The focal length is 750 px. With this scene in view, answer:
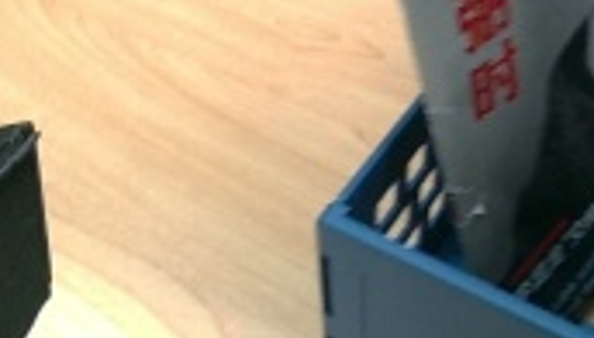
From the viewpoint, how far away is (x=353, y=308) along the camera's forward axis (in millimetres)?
189

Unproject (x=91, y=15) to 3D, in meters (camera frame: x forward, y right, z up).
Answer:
(0.393, -0.108, 0.081)

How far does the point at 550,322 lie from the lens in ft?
0.485

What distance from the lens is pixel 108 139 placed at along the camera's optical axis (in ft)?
1.074

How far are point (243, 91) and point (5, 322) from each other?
10.35 inches

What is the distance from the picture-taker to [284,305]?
10.38 inches

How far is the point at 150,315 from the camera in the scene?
266 millimetres

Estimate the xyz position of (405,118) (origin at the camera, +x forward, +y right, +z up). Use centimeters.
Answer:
(19.1, 2.8, 1.3)

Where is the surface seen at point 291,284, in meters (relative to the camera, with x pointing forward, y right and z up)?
(0.269, -0.001, -0.040)

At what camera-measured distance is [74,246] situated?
0.949ft

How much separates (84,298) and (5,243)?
0.646ft

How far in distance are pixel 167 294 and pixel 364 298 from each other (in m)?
0.108

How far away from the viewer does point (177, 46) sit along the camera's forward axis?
0.370 m

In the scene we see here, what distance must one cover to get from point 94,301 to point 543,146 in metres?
0.163

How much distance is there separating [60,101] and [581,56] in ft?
0.776

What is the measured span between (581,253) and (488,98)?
8.1 centimetres

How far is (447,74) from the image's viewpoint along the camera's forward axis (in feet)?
0.555

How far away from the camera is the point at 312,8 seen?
38.3 cm
